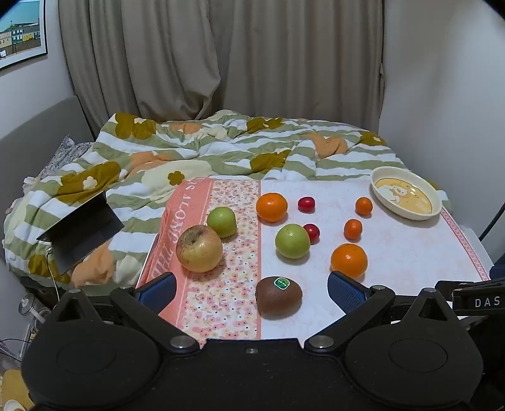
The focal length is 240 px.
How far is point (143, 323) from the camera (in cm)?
6.8
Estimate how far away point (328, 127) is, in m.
1.30
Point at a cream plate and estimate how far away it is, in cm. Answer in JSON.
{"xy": [406, 198], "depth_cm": 48.4}
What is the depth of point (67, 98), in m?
1.04
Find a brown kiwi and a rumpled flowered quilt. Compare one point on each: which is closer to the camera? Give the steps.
Brown kiwi: at (278, 296), depth ≈ 28.5 cm
Rumpled flowered quilt: at (205, 152), depth ≈ 106.4 cm
Depths: 28.5 < 106.4
Closer to the camera: brown kiwi
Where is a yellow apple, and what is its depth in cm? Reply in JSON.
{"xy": [199, 249], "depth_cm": 32.0}
